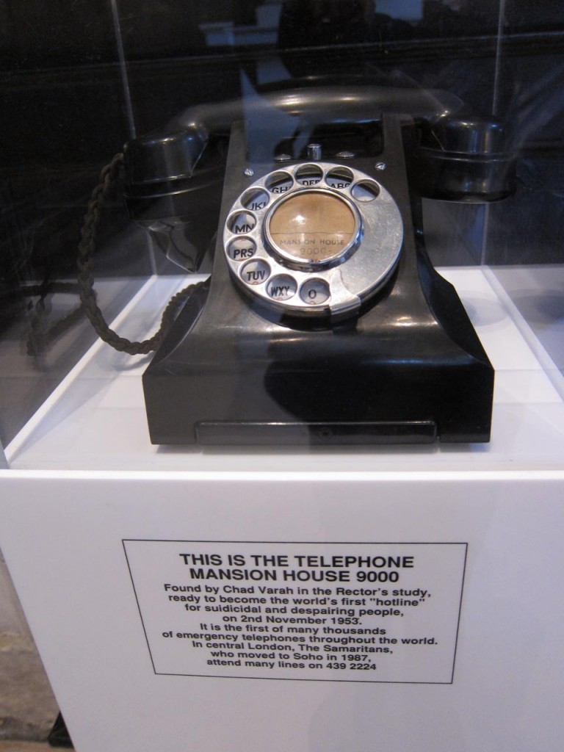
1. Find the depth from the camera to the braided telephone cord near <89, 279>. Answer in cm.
The depth is 48.3cm.
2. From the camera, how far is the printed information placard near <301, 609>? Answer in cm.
Estimated at 41.0cm.
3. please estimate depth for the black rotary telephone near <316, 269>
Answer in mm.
That's 380mm.
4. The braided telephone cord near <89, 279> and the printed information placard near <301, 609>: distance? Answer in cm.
~21.4cm
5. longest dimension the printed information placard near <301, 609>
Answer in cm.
15.0cm or so.
